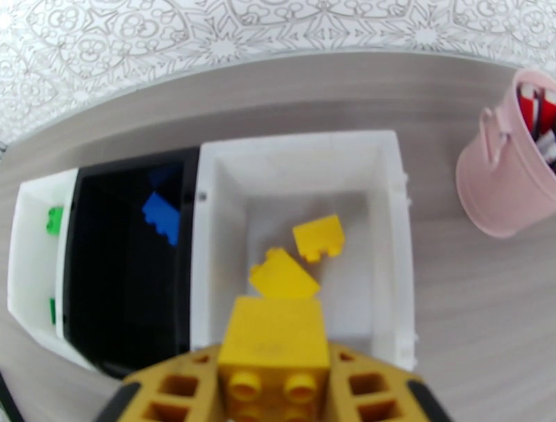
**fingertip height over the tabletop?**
about 5.1 inches

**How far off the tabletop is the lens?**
about 8.9 inches

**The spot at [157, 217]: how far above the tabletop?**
about 1.4 inches

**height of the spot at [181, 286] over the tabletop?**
about 3.0 inches

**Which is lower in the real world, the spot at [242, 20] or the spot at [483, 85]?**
the spot at [483, 85]

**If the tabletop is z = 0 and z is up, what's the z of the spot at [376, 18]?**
about 1.1 inches

